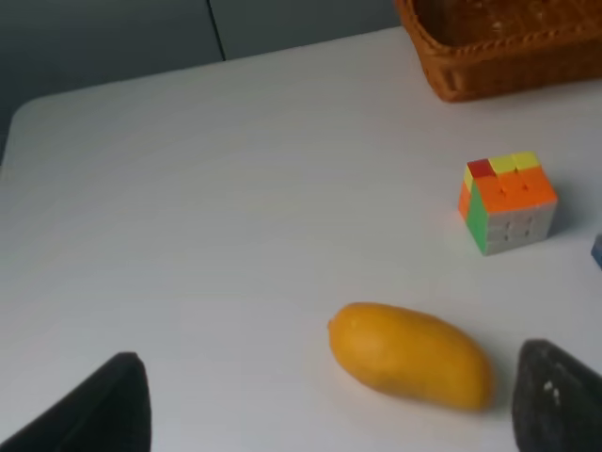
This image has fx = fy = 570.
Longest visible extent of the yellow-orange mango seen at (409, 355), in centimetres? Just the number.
11.4
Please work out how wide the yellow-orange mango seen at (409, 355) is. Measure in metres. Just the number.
0.057
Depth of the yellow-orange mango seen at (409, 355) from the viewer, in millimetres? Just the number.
377
